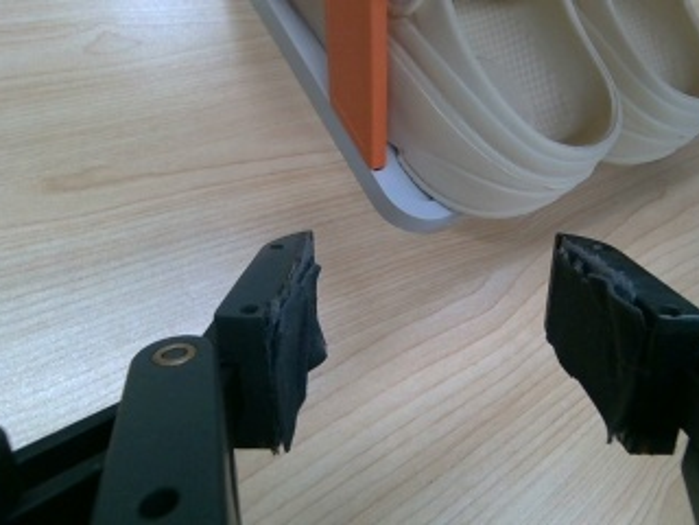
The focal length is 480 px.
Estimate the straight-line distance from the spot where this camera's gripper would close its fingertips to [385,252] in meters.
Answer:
0.09

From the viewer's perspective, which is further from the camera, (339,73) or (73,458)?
(339,73)

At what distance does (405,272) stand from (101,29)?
0.522 ft

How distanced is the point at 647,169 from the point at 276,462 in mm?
275

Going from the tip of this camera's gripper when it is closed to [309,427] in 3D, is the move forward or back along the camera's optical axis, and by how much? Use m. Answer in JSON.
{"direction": "forward", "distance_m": 0.055}

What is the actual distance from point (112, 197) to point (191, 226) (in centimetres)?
2.8

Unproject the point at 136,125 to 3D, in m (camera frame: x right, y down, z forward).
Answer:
(-0.082, -0.053, 0.189)

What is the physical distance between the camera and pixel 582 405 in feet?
0.66

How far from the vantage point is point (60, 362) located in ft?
0.50

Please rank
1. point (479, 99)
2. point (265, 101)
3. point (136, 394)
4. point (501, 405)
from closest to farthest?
point (136, 394)
point (479, 99)
point (501, 405)
point (265, 101)

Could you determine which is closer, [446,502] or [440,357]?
[446,502]

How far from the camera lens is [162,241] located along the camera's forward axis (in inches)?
6.88

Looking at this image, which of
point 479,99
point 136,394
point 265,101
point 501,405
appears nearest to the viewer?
point 136,394

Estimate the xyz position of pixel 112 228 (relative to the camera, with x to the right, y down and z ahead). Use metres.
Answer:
(-0.082, -0.012, 0.171)

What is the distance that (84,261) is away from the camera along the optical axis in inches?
6.47

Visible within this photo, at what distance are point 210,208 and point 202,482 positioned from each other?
0.15m

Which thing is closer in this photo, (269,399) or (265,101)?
(269,399)

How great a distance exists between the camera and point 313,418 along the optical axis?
16.7cm

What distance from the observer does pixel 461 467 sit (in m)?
0.18

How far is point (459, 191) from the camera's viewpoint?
0.19 meters

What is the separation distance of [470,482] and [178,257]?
0.14 meters

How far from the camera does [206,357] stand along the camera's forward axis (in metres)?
0.07

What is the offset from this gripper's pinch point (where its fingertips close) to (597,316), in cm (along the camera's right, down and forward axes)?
(2.6, 0.8, -2.8)

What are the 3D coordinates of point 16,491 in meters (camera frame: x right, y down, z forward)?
(-0.039, 0.027, 0.058)

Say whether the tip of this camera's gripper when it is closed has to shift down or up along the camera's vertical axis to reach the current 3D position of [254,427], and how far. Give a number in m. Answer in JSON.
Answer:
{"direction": "down", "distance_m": 0.024}

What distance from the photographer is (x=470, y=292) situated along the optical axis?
20.7cm

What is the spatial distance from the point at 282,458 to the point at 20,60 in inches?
6.83
